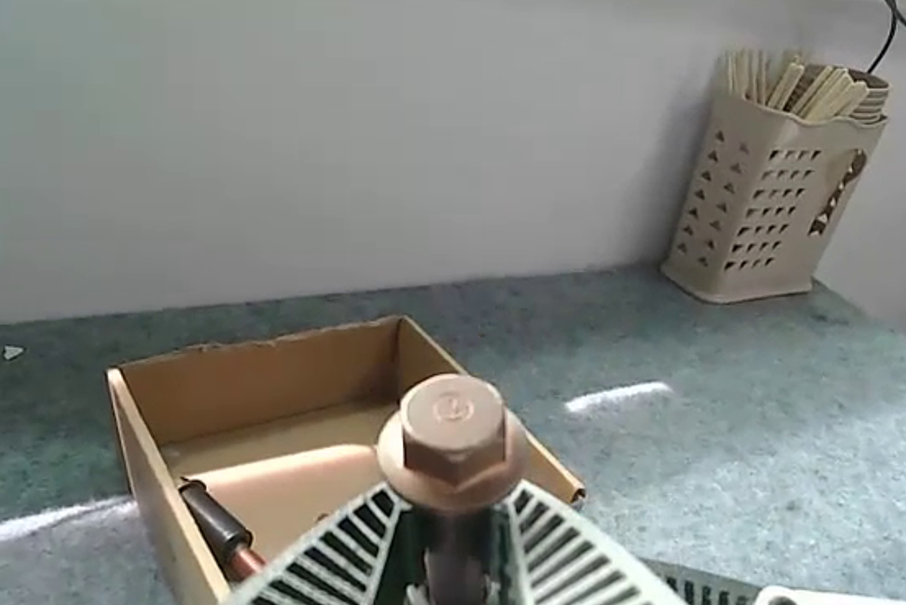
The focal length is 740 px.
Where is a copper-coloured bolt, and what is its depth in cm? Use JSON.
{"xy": [448, 446], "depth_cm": 10.2}
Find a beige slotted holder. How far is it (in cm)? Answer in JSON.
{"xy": [767, 177], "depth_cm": 57.8}
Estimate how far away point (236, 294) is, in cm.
48.0
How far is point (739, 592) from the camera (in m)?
0.144
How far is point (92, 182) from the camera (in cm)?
40.1
